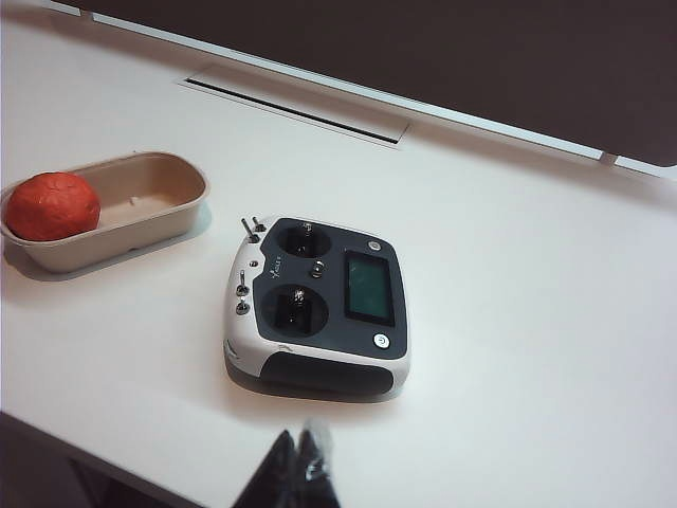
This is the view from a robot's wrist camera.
How far is the point at (464, 141) located from the point at (453, 210) (cm)? Roughly is fine.
21 cm
Where along the depth axis is the point at (288, 272), counting from the camera (cm)? Roughly is fine.
41 cm
how far is the point at (381, 255) from the point at (288, 272) in real life
(in cm) Roughly is fine.
10 cm
